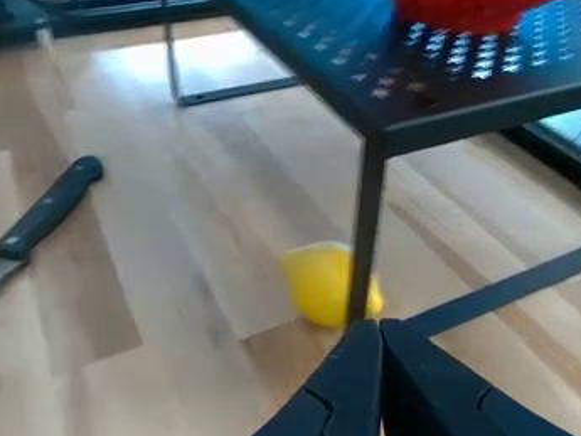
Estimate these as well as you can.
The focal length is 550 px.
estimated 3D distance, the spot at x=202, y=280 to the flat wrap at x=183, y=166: Flat wrap not visible.
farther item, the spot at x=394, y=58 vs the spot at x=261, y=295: The spot at x=261, y=295.
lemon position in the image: x=324, y=283
